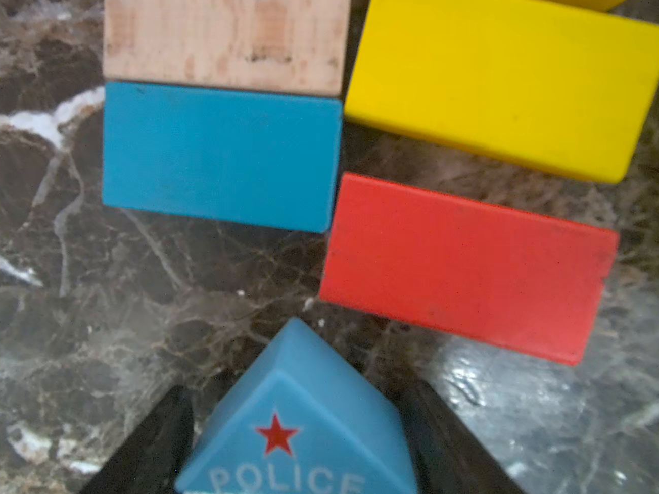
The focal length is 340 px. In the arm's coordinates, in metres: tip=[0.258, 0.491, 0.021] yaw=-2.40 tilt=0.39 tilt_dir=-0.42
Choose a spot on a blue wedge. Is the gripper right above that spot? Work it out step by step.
Blue wedge: at (298, 431)
Going straight down, the gripper lands at: (300, 401)
Error right in the picture ≈ 0.002 m
Error up in the picture ≈ 0.009 m (measured parallel to the ground, though from here the point appears below the landing spot)
Picture right, in the arm's axes = (cos(yaw), sin(yaw)) = (cos(-2.40), sin(-2.40)) = (-0.737, -0.675)
Picture up, in the arm's axes = (-sin(yaw), cos(yaw)) = (0.675, -0.737)
Move = error right × picture right + error up × picture up = 0.002 × (-0.737, -0.675) + 0.009 × (0.675, -0.737) = (0.005, -0.008) m
New position = tip + move = (0.258, 0.491) + (0.005, -0.008) = (0.263, 0.483) m
Distance to move = √(0.005² + (-0.008)²) = 0.009 m
Lined up (within 0.02 m)? 0.009 < 0.02, so yes
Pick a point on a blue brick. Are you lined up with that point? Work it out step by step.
Blue brick: at (223, 153)
Going straight down, the gripper lands at: (300, 401)
Error right in the picture ≈ -0.018 m
Error up in the picture ≈ 0.064 m
Picture right, in the arm's axes = (cos(yaw), sin(yaw)) = (cos(-2.40), sin(-2.40)) = (-0.737, -0.675)
Picture up, in the arm's axes = (-sin(yaw), cos(yaw)) = (0.675, -0.737)
Move = error right × picture right + error up × picture up = -0.018 × (-0.737, -0.675) + 0.064 × (0.675, -0.737) = (0.056, -0.035) m
New position = tip + move = (0.258, 0.491) + (0.056, -0.035) = (0.314, 0.456) m
Distance to move = √(0.056² + (-0.035)²) = 0.066 m
Lined up (within 0.02 m)? 0.066 ≥ 0.02, so no
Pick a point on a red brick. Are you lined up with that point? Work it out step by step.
Red brick: at (465, 269)
Going straight down, the gripper lands at: (300, 401)
Error right in the picture ≈ 0.039 m
Error up in the picture ≈ 0.039 m
Picture right, in the arm's axes = (cos(yaw), sin(yaw)) = (cos(-2.40), sin(-2.40)) = (-0.737, -0.675)
Picture up, in the arm's axes = (-sin(yaw), cos(yaw)) = (0.675, -0.737)
Move = error right × picture right + error up × picture up = 0.039 × (-0.737, -0.675) + 0.039 × (0.675, -0.737) = (-0.002, -0.055) m
New position = tip + move = (0.258, 0.491) + (-0.002, -0.055) = (0.256, 0.436) m
Distance to move = √((-0.002)² + (-0.055)²) = 0.055 m
Lined up (within 0.02 m)? 0.055 ≥ 0.02, so no
